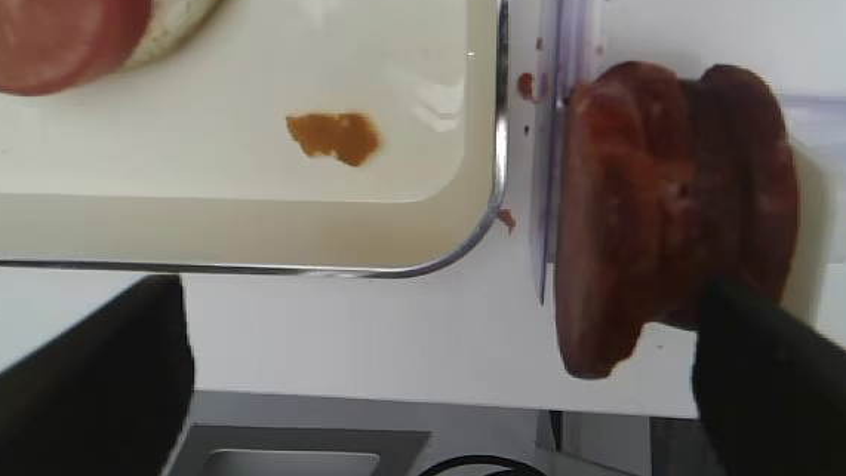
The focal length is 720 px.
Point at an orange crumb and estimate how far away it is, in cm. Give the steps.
Location: (332, 137)
Edges: (296, 141), (380, 138)
Size in pixels = √((380 − 296)² + (141 − 138)²) = 84 px
True size ≈ 2.4 cm
Depth = focal length × true size ÷ size in pixels = 720 × 2.4 ÷ 84 = 20.6 cm
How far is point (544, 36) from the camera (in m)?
0.192
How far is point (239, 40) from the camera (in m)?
0.196
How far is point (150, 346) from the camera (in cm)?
10.4
